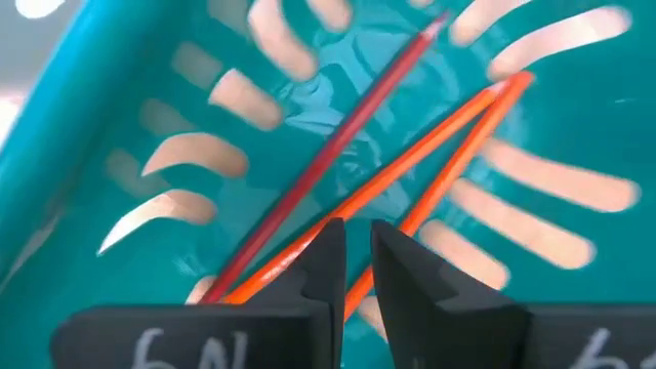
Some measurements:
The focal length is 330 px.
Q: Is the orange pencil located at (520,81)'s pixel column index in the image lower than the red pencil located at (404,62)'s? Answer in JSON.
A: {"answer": "no"}
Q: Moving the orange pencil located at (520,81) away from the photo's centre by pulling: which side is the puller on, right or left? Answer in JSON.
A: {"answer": "right"}
